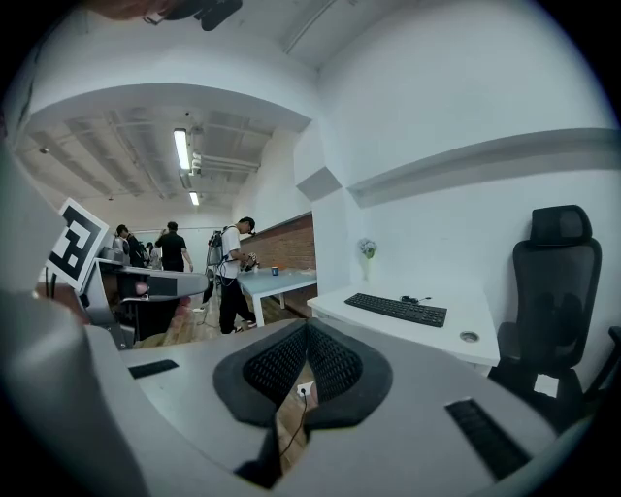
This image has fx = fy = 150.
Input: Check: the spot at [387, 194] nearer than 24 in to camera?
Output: No.
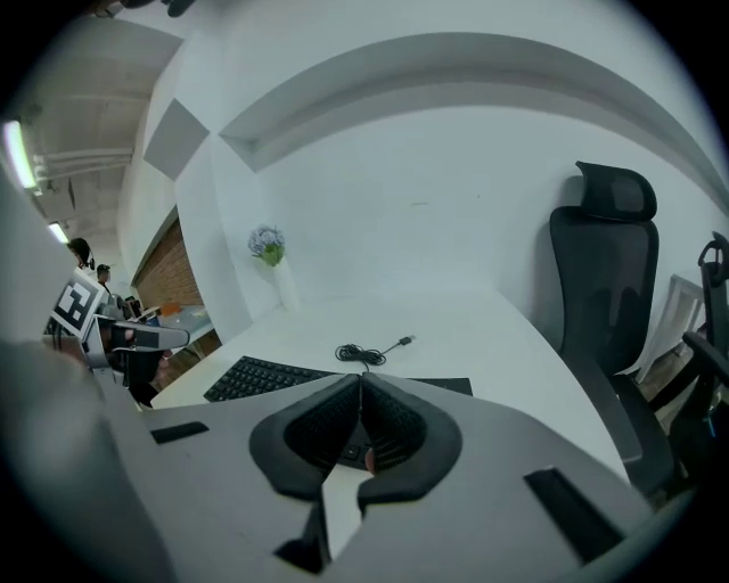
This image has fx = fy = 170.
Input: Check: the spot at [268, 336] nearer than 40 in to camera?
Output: Yes.
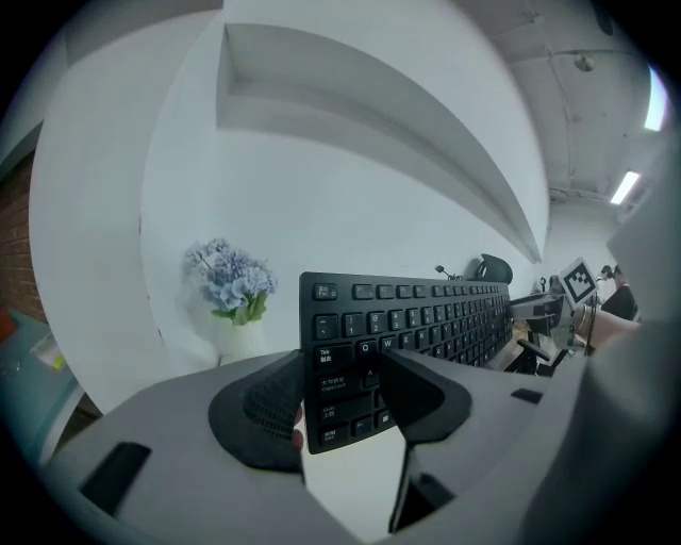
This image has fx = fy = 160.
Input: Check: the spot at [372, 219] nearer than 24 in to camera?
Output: Yes.
